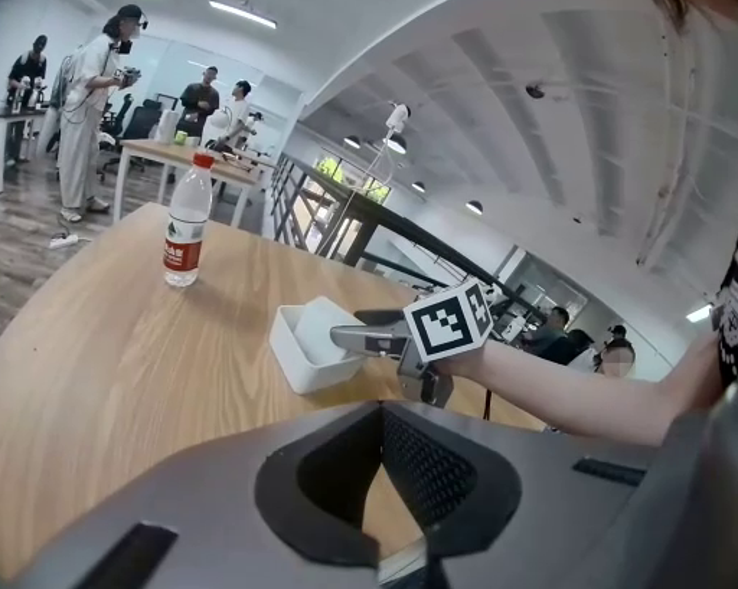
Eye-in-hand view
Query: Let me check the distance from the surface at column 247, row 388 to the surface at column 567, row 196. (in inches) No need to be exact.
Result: 224 in
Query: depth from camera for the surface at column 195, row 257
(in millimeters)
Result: 320 mm
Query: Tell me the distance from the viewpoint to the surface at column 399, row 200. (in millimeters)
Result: 6143 mm
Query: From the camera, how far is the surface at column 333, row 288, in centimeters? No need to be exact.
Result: 63 cm
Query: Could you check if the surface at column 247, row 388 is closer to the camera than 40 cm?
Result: yes
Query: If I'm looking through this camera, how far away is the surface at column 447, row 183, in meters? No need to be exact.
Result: 5.60 m
